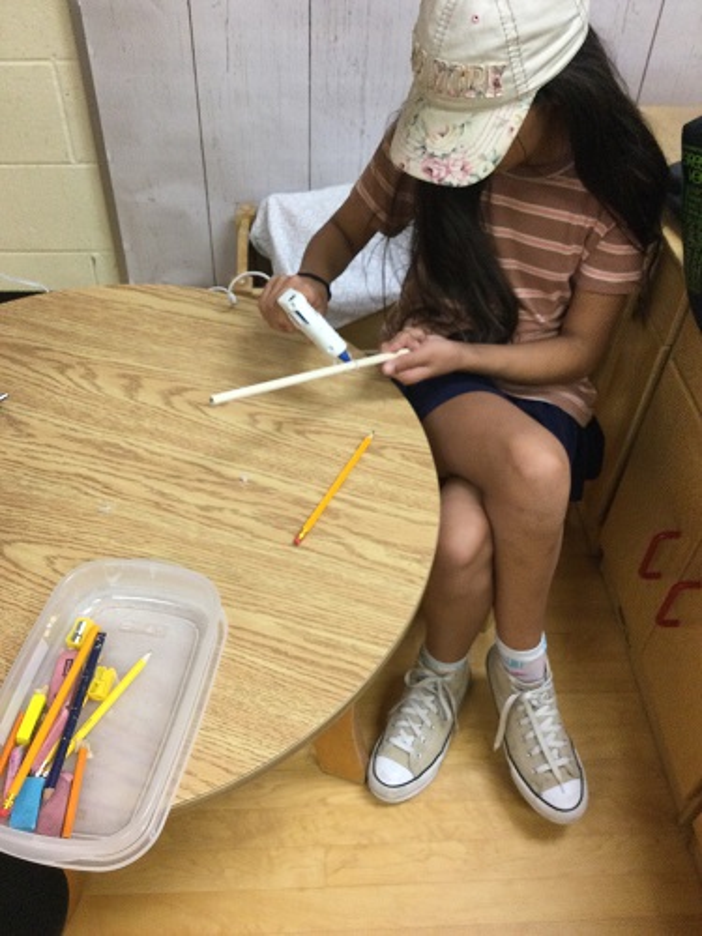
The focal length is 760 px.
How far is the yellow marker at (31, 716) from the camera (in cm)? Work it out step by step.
Opposite edges: (42, 688), (20, 745)
Actual span parallel to the image plane ≈ 4.4 cm
Span in the image = √((42 - 20)² + (745 - 688)²) = 61 px
Depth = focal length × actual span / span in the image = 760 × 4.4 / 61 = 54.8 cm
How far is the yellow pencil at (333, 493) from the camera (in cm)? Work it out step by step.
Opposite edges: (372, 434), (294, 545)
Actual span parallel to the image plane ≈ 12.2 cm
Span in the image = √((372 - 294)² + (545 - 434)²) = 136 px
Depth = focal length × actual span / span in the image = 760 × 12.2 / 136 = 68.2 cm
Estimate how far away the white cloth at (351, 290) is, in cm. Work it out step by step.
Opposite edges: (265, 198), (395, 298)
Actual span parallel to the image plane ≈ 29.5 cm
Span in the image = √((395 - 265)² + (298 - 198)²) = 164 px
Depth = focal length × actual span / span in the image = 760 × 29.5 / 164 = 136.7 cm
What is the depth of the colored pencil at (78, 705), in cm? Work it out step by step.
Opposite edges: (101, 631), (44, 801)
Actual span parallel to the image plane ≈ 12.7 cm
Span in the image = √((101 - 44)² + (801 - 631)²) = 179 px
Depth = focal length × actual span / span in the image = 760 × 12.7 / 179 = 53.9 cm
